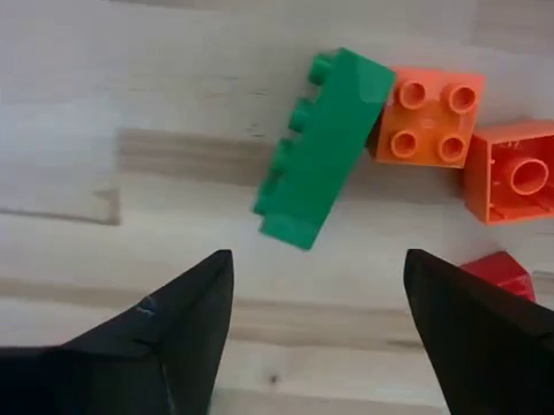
Prompt: After the green block at (331, 121) and the orange block at (421, 134) trade places, the orange block at (421, 134) ends up on which side of where it started in the image, right or left?
Response: left

Prompt: If the green block at (331, 121) drifted to the left in the image and the red block at (495, 269) didn't move, would the two get closer horizontally?
Response: no

Prompt: In OpenGL-style texture coordinates with v = 0 at the bottom of the image, which has the greater v, the orange block at (421, 134) or the red block at (495, 269)?
Response: the orange block

Prompt: Does dragging the orange block at (421, 134) rightward take it away from the middle of the image?
Response: yes

